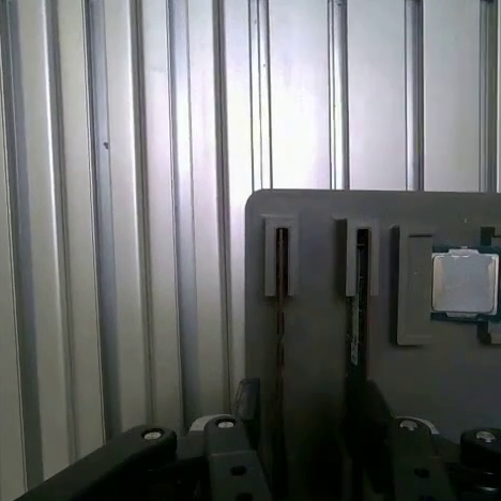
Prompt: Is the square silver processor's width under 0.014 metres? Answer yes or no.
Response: no

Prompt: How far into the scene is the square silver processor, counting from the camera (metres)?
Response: 0.203 metres

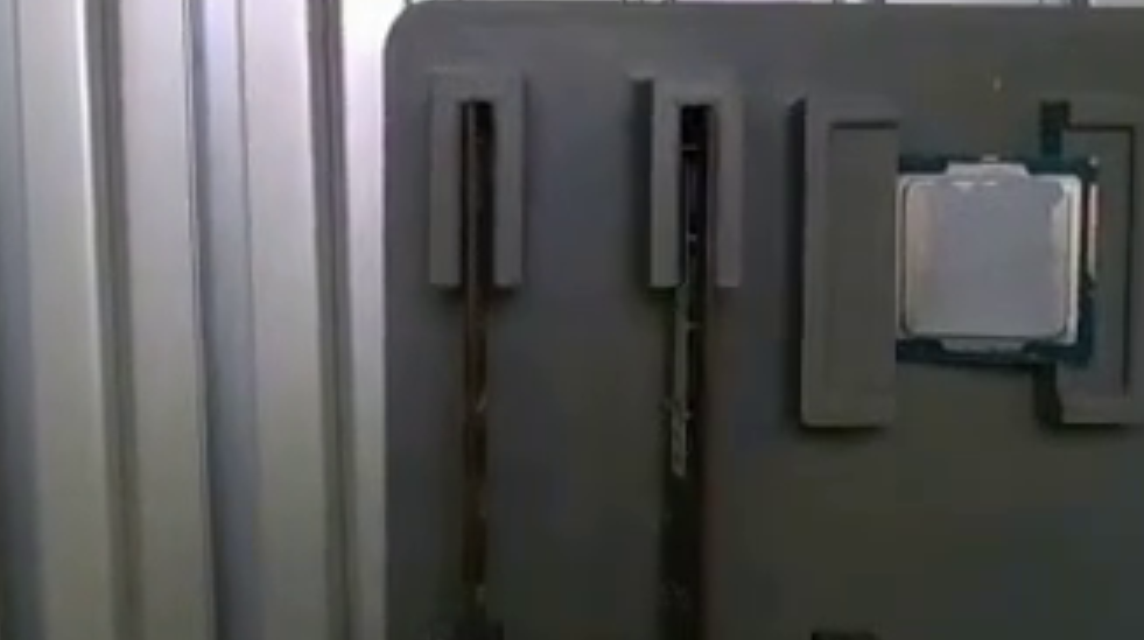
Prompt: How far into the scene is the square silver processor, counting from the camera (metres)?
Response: 0.242 metres

